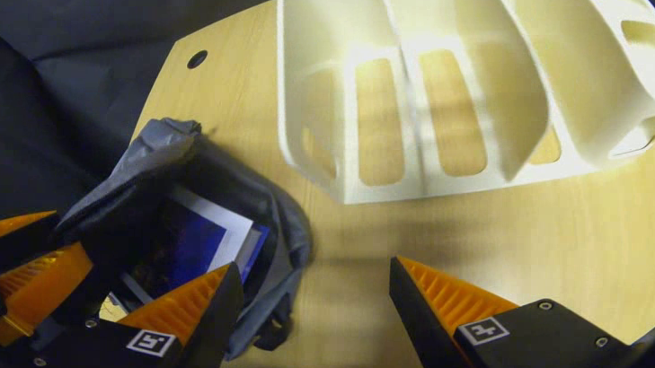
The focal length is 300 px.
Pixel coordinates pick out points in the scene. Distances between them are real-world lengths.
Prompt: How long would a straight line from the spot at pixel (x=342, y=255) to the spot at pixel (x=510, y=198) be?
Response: 16.4 cm

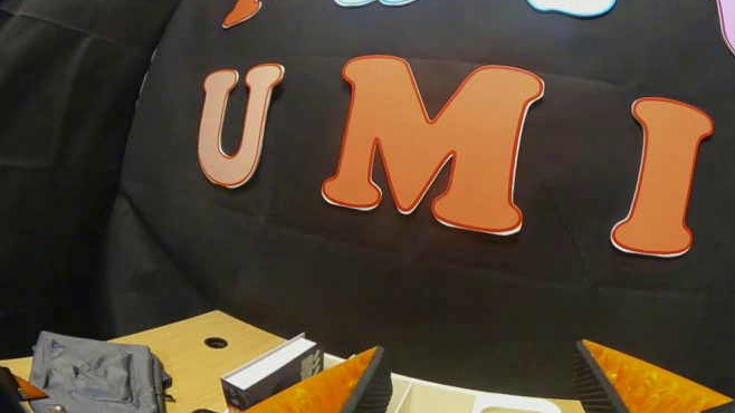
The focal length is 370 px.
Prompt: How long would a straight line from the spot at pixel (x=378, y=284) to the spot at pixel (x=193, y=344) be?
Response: 45.7 cm

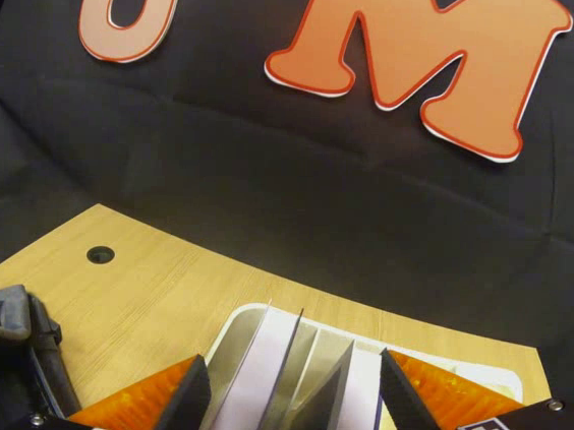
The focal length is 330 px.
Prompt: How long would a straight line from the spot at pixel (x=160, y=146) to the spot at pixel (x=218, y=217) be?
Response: 17.4 cm

